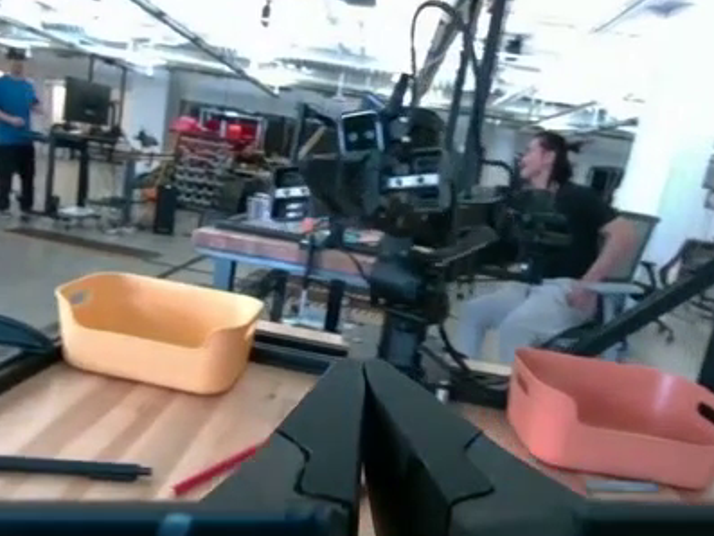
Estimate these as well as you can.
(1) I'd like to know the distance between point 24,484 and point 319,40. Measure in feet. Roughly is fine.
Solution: 15
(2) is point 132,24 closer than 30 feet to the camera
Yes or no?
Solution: Yes
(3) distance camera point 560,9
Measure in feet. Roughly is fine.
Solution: 15
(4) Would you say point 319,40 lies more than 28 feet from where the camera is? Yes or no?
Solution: No
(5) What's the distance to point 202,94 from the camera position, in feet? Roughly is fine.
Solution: 16
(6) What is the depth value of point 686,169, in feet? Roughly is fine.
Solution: 14
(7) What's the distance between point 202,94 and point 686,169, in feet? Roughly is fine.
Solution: 12
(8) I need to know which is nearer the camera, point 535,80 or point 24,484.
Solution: point 24,484
